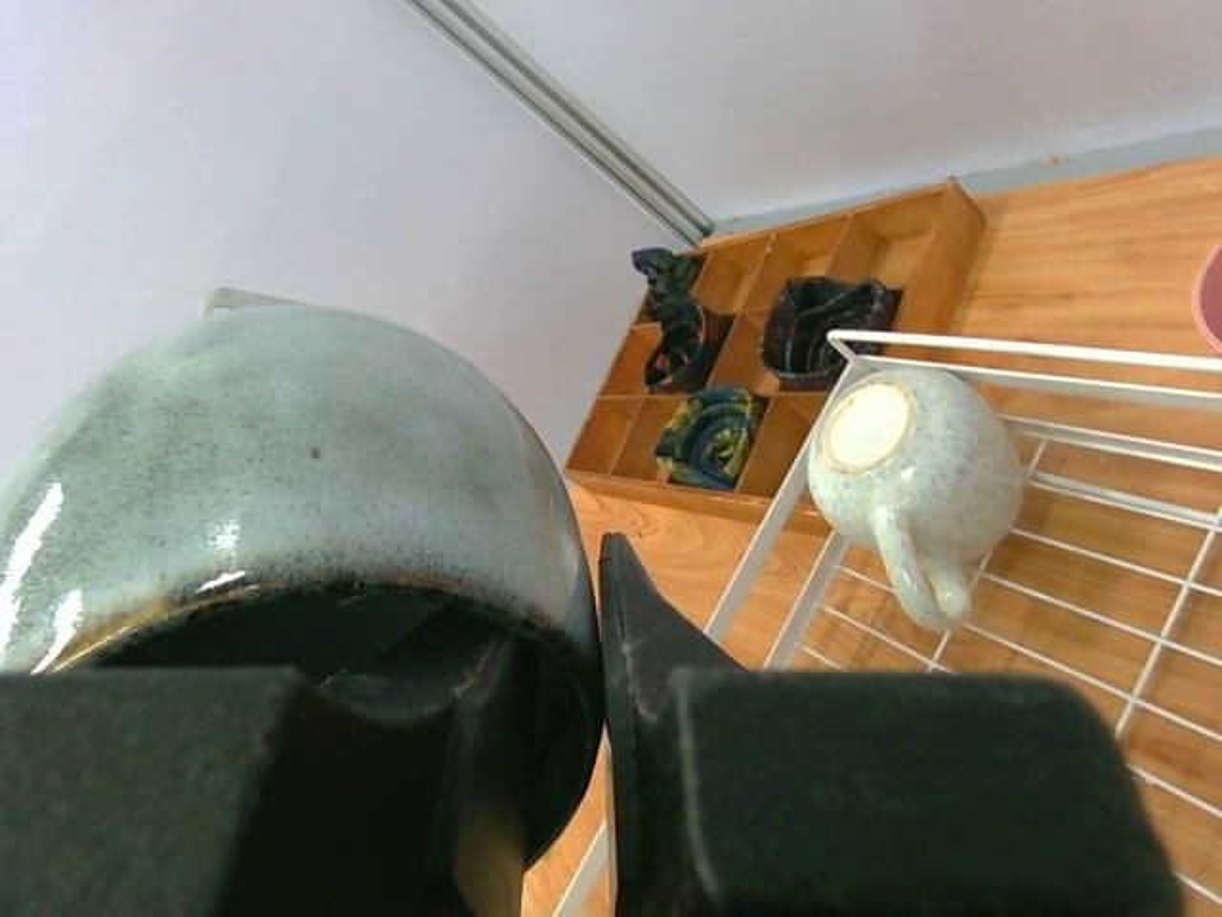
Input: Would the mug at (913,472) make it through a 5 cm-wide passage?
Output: No
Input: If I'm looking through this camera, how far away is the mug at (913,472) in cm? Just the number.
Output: 33.8
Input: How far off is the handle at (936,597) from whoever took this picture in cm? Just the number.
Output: 35.2
